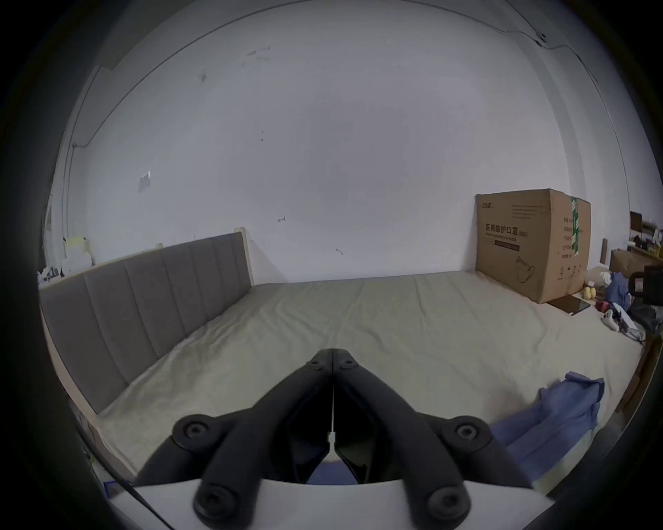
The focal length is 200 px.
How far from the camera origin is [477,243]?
1.073 meters

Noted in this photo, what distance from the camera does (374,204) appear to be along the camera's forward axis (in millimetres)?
1086

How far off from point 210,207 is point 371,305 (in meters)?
1.222

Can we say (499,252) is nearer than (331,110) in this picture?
Yes

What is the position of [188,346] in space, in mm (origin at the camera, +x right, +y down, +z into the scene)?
(-510, 288, 534)

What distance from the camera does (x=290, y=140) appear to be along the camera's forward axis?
3.362ft

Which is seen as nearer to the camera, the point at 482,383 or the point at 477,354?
the point at 482,383

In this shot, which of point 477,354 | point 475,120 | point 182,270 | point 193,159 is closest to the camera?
point 477,354

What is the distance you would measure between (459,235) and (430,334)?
85.2 cm

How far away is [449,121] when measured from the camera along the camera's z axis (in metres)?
0.880

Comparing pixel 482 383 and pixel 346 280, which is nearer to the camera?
pixel 482 383

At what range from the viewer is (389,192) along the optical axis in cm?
106.0

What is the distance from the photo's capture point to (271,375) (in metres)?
0.433

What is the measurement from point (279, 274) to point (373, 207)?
72.0 cm

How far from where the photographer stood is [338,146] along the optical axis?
1.016 meters

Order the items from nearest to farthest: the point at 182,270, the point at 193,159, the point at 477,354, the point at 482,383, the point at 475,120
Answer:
the point at 482,383
the point at 477,354
the point at 182,270
the point at 475,120
the point at 193,159

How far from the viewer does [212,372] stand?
426mm

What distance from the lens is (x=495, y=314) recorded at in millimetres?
554

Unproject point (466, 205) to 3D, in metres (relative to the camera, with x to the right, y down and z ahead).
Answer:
(0.858, -0.387, 1.022)

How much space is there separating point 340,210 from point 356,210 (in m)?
0.090

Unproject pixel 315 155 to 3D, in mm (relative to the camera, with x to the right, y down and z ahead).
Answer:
(-96, -653, 1040)

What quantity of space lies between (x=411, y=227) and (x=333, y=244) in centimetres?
48.0

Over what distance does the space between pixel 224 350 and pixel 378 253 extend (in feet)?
3.097
